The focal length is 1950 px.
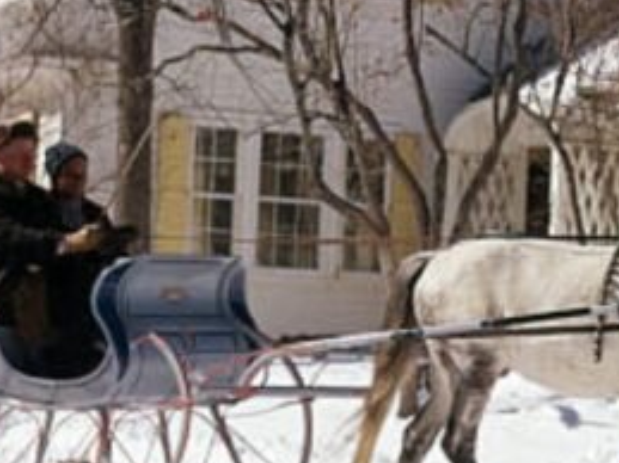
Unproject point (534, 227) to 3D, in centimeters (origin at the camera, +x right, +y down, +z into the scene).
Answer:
(269, -4, 2331)

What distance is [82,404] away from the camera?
986 centimetres

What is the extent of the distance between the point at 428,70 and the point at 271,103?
215 cm

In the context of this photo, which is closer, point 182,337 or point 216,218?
point 182,337

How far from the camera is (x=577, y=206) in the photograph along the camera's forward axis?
15.8 metres

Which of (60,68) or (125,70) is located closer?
(125,70)

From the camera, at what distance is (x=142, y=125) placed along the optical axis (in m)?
17.8

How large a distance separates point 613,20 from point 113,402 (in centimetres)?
852

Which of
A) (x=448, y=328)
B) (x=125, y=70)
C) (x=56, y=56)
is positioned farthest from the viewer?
(x=56, y=56)

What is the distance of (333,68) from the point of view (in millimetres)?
15781

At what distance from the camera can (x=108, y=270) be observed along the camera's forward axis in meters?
9.77

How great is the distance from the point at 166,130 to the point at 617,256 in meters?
15.1

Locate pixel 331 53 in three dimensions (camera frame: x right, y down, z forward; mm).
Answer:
(172, -1404, 15454)

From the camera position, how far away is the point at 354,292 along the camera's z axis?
24412 mm

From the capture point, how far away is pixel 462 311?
9.31 meters

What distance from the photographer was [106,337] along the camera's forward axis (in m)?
9.70

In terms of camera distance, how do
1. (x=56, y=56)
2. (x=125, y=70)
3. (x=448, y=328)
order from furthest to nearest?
(x=56, y=56) > (x=125, y=70) > (x=448, y=328)

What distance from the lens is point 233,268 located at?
10.2 meters

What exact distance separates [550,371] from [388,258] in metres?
7.10

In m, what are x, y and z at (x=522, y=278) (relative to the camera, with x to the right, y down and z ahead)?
(1.00, 0.22, 9.17)

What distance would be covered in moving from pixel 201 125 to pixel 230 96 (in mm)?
490

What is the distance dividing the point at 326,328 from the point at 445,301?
48.4 ft

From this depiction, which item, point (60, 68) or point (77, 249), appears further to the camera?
point (60, 68)
